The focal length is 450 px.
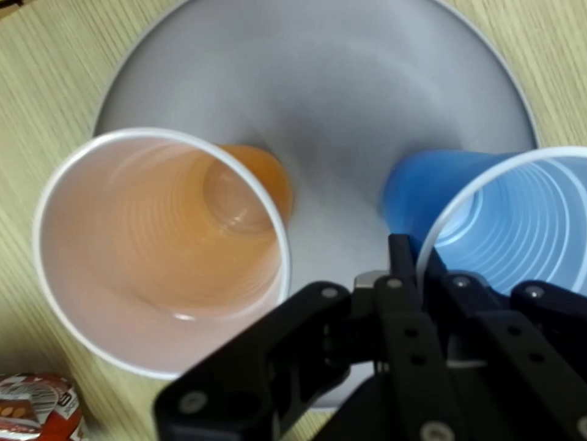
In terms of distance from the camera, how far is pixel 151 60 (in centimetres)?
26.4

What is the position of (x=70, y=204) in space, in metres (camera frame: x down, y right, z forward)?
(-0.006, -0.085, 0.179)

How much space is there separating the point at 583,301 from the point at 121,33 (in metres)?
0.263

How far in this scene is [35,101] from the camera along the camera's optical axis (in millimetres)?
280

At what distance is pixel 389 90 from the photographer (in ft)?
0.832

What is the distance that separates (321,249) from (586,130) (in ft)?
0.556

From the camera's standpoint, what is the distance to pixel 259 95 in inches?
10.35

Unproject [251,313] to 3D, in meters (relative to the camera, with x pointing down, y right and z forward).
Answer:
(0.041, -0.018, 0.197)

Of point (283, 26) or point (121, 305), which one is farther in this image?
point (283, 26)

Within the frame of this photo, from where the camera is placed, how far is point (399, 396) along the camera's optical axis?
0.076 meters

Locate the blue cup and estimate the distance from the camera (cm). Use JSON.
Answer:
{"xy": [548, 233], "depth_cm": 20.3}

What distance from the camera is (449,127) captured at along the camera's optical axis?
0.255m

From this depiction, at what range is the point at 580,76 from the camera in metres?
0.240

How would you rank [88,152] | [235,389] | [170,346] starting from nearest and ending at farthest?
1. [235,389]
2. [88,152]
3. [170,346]

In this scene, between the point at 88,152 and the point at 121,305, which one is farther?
the point at 121,305

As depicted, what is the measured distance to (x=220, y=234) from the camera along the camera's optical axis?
0.277 metres

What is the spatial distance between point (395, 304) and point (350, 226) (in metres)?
0.162

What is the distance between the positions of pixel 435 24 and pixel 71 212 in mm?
202
